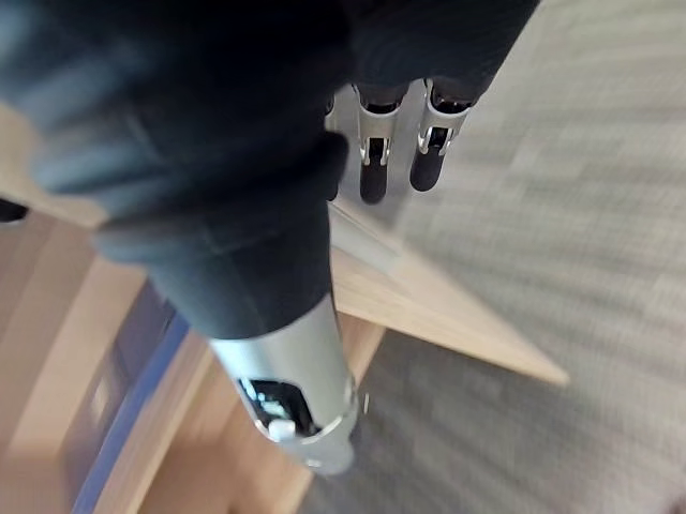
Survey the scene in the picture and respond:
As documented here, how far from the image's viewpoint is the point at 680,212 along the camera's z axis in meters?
0.578

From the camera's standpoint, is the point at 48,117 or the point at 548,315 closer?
the point at 48,117

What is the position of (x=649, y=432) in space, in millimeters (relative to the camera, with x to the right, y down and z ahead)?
(504, 257, 505)

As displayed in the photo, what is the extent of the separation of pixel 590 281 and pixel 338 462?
73.2 centimetres

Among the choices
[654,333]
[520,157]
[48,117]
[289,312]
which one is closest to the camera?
[48,117]

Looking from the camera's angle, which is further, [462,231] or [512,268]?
[462,231]

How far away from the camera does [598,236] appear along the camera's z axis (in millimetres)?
646

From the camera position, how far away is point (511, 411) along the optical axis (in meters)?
0.627

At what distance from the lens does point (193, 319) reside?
6.6 cm

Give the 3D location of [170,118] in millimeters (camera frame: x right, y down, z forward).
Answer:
(-22, -21, 45)

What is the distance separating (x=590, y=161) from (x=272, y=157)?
0.894m

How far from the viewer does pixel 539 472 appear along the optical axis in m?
0.571

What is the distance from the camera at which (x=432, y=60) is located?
2.65 inches

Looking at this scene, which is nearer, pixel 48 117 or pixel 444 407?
pixel 48 117

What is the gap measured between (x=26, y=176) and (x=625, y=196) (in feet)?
2.887

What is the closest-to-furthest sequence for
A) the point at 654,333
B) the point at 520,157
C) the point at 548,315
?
the point at 654,333, the point at 548,315, the point at 520,157

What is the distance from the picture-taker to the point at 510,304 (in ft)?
2.284

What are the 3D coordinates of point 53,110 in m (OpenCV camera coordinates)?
(-0.037, -0.021, 0.043)

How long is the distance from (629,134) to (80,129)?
3.122 feet

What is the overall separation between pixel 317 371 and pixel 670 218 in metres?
0.813

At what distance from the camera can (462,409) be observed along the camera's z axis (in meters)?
0.678

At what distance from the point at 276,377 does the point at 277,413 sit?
0.011 metres

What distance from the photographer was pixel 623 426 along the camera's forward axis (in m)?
0.526
